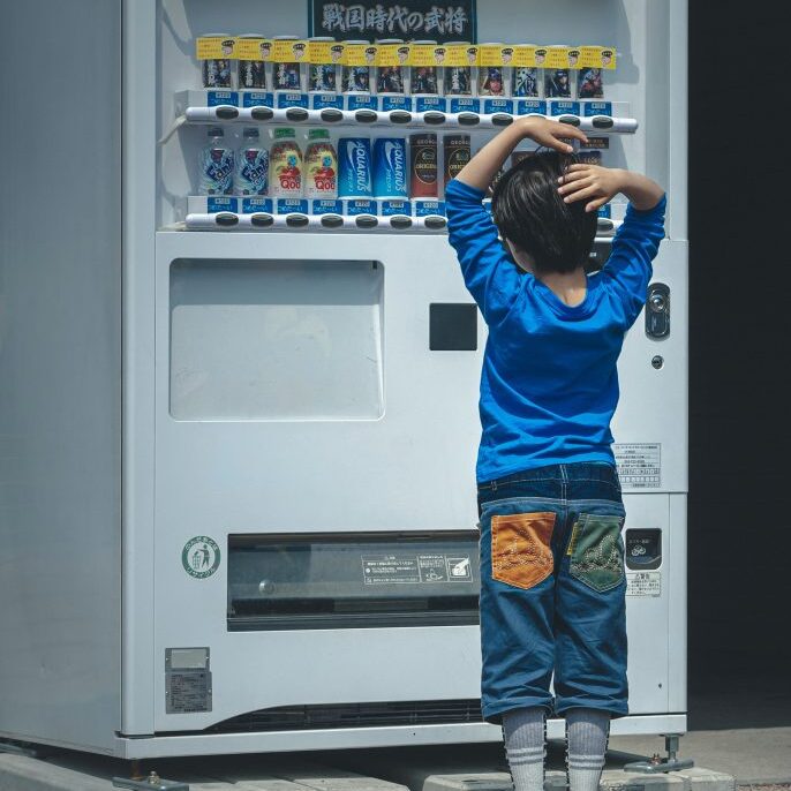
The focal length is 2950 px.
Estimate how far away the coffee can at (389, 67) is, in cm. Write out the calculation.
Opposite edges: (391, 40), (391, 94)
Actual size ~ 15.0 cm
Size in the image = 94 - 40 = 54 px
Depth = focal length * actual size / size in the image = 2950 * 15.0 / 54 = 819.4 cm
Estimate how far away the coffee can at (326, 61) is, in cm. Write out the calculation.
Opposite edges: (324, 37), (324, 92)
Actual size ~ 15.1 cm
Size in the image = 92 - 37 = 55 px
Depth = focal length * actual size / size in the image = 2950 * 15.1 / 55 = 809.9 cm
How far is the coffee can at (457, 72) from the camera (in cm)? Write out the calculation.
Opposite edges: (460, 43), (458, 95)
Actual size ~ 14.8 cm
Size in the image = sqrt((460 - 458)**2 + (95 - 43)**2) = 52 px
Depth = focal length * actual size / size in the image = 2950 * 14.8 / 52 = 839.6 cm
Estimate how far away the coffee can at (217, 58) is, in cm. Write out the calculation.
Opposite edges: (216, 34), (216, 89)
Actual size ~ 14.8 cm
Size in the image = 89 - 34 = 55 px
Depth = focal length * actual size / size in the image = 2950 * 14.8 / 55 = 793.8 cm
